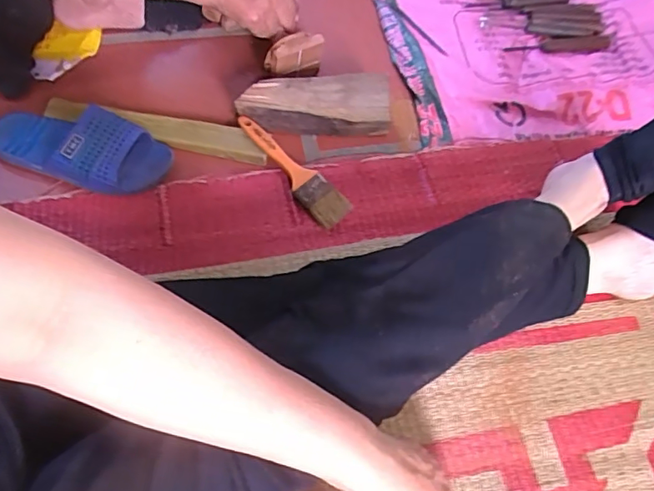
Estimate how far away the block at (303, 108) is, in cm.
66.3
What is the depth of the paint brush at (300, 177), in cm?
63.4
